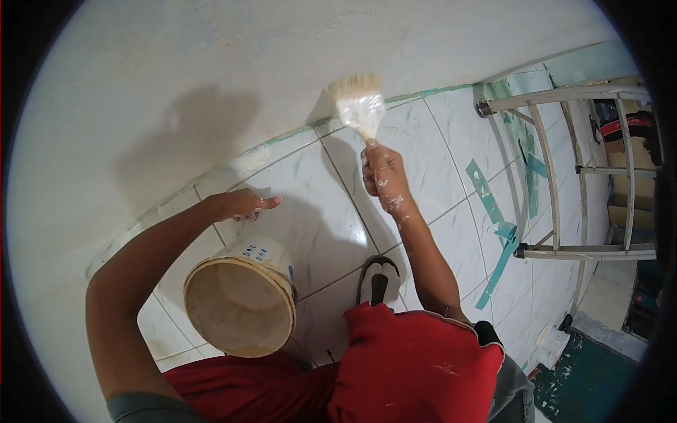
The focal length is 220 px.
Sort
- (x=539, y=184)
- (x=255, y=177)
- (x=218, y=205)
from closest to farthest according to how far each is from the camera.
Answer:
(x=218, y=205) < (x=255, y=177) < (x=539, y=184)

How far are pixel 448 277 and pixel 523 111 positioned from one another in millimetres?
796

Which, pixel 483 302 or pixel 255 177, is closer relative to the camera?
pixel 255 177

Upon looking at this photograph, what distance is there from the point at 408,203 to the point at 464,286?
17.86 inches

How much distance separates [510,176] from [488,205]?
160 millimetres

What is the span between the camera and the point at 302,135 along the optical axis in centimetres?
43.8

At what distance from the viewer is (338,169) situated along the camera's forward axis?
0.461m

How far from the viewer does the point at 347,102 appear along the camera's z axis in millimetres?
285

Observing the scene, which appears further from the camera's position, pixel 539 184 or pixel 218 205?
pixel 539 184

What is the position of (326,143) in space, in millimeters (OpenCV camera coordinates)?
(-30, -158, 450)

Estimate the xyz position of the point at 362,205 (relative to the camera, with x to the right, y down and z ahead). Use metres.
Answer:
(0.050, -0.024, 0.479)

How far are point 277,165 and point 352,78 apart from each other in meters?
0.243

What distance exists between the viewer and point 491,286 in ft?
1.972

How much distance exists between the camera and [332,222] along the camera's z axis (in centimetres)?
47.0

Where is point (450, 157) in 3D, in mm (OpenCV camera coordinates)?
(292, -157, 506)

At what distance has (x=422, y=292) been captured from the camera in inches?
13.94

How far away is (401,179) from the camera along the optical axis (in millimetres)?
305

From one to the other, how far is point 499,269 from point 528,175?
14.85 inches

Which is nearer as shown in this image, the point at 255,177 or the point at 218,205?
the point at 218,205

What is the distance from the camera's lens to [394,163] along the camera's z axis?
31.3 centimetres

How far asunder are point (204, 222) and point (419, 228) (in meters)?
0.325

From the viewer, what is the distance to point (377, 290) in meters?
0.454

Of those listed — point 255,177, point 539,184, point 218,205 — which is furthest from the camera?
point 539,184
